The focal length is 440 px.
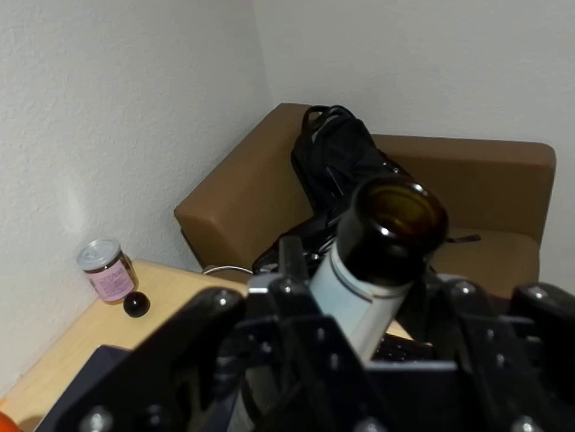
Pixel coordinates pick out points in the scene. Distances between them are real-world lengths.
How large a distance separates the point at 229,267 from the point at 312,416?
945mm

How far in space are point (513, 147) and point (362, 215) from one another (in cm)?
127.4

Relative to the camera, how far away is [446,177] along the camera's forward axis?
4.225ft

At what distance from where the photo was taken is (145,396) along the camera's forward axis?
8.4cm

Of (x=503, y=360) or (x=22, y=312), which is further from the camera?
(x=22, y=312)

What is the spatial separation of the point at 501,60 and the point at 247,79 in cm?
68.4

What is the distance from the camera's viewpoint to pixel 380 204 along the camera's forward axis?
0.13 meters

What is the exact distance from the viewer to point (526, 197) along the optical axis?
4.042ft

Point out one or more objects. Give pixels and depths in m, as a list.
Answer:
- jar (114, 279): 0.851 m
- black ball (136, 304): 0.842 m
- brown sofa (469, 168): 1.244 m
- black backpack (335, 150): 1.145 m

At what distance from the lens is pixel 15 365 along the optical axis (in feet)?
2.51

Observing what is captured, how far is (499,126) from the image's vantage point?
1256 millimetres

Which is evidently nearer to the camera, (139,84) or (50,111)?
(50,111)

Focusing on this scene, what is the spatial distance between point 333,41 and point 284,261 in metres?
1.25

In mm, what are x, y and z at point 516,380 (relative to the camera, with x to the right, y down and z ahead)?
(44, 32, 88)

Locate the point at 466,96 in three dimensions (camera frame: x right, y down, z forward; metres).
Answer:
(0.487, -0.325, 1.238)

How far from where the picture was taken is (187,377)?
95 mm

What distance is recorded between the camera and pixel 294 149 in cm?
116.0

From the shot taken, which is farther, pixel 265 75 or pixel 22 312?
pixel 265 75
